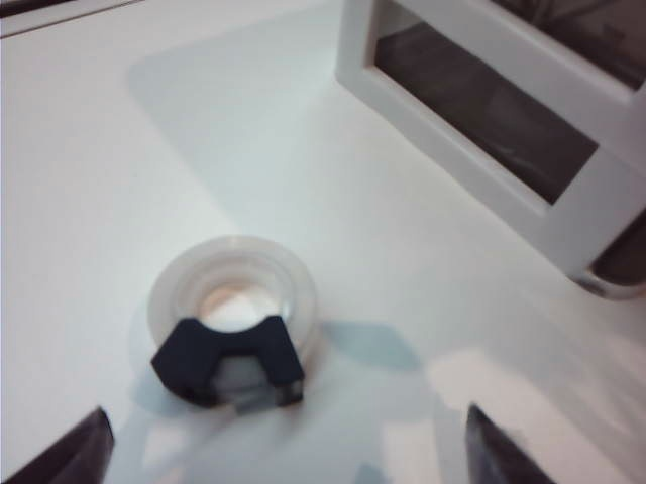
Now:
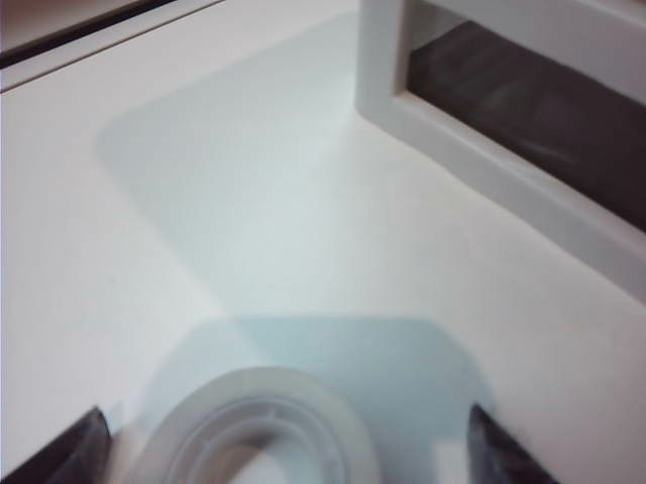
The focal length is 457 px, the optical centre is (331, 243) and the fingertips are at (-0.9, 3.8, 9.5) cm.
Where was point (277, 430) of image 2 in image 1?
[251, 277]
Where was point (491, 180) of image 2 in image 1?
[429, 141]
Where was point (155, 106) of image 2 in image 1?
[169, 56]
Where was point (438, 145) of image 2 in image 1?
[394, 110]
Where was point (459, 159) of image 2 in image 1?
[408, 123]
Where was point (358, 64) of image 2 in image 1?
[339, 40]
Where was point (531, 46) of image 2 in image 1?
[465, 47]
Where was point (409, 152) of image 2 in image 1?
[372, 115]
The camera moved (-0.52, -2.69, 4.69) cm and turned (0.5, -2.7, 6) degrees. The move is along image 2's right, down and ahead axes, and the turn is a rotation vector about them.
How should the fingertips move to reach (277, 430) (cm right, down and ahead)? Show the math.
Same point in image 1: (251, 277)
Lens distortion: small
With the camera's turn undone = (251, 277) rotated by (-0.5, 2.7, -6) degrees = (277, 288)
Shift in y = 288 - 430 = -142 px
Pixels from centre = 288 - 243 = 45 px
Depth = (focal length · move down - pixels from centre · move ahead) / shift = (457 · (-2.69) - 45 · 4.69) / (-142) = (-1229.33 - 211.05) / (-142) = -1440.38 / (-142) = 10.1 cm
Right of the camera = (x - centre x) · depth / focal length = (277 - 331) · 10.1 / 457 = -1.2 cm
Down from the camera = (y - centre y) · depth / focal length = (430 - 243) · 10.1 / 457 = 4.1 cm
Offset = (right, down, depth) - fingertips = (-1.2, 4.1, 10.1) - (-0.9, 3.8, 9.5) = (-0.3, 0.3, 0.6) cm
If I closed now, would that point be between the fingertips? yes
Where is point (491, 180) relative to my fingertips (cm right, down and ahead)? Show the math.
Same point in image 1: (429, 141)
Lens distortion: small
With the camera's turn undone = (429, 141) rotated by (-0.5, 2.7, -6) degrees = (440, 133)
Shift in x = 440 - 491 = -51 px
Pixels from centre = 440 - 331 = 109 px
Depth = (focal length · move right - pixels from centre · move ahead) / shift = (457 · (-0.52) - 109 · 4.69) / (-51) = (-237.64 - 511.21) / (-51) = -748.85 / (-51) = 14.7 cm
Right of the camera = (x - centre x) · depth / focal length = (491 - 331) · 14.7 / 457 = 5.1 cm
Down from the camera = (y - centre y) · depth / focal length = (180 - 243) · 14.7 / 457 = -2.0 cm
Offset = (right, down, depth) - fingertips = (5.1, -2.0, 14.7) - (-0.9, 3.8, 9.5) = (6.0, -5.8, 5.2) cm
If I closed now, would that point be between the fingertips? no
